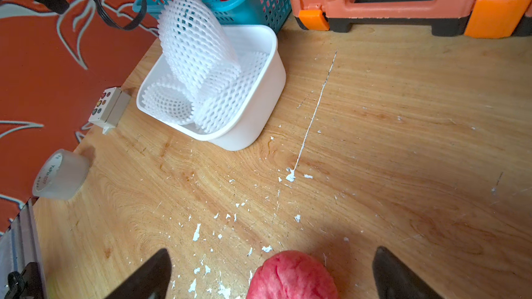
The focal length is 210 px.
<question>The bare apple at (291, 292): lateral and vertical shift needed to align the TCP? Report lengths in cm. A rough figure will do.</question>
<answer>To line the gripper up with the bare apple at (291, 292), it should move 1 centimetre to the right and 6 centimetres down.</answer>
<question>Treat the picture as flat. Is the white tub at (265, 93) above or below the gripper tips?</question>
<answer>The white tub at (265, 93) appears above the gripper tips in the picture.</answer>
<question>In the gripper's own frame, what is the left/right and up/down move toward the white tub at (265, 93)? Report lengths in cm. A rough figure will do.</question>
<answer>Relative to where the gripper currently aims, the white tub at (265, 93) lies 1 centimetre to the left and 2 centimetres up.</answer>
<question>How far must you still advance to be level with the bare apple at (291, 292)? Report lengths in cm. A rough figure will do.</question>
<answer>Moving straight along its axis, the tool tip reaches the level of the bare apple at (291, 292) after 2 centimetres.</answer>
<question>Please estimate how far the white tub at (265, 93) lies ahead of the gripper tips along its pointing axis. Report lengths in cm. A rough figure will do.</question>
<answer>Ignoring sideways offset, the white tub at (265, 93) is ahead of the fingertips along the gripper's axis by 20 centimetres.</answer>
